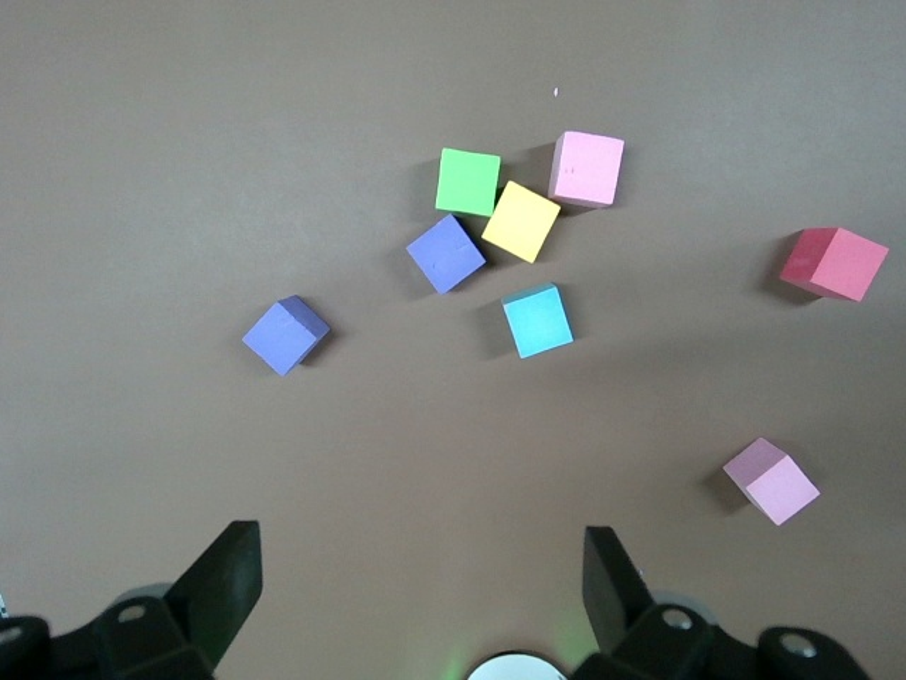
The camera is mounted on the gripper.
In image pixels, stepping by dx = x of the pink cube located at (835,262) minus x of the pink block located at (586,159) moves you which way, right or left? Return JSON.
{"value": "right"}

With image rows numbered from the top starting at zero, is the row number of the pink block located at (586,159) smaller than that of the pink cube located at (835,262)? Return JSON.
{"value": "yes"}

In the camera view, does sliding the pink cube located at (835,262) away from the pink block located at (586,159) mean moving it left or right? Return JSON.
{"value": "right"}

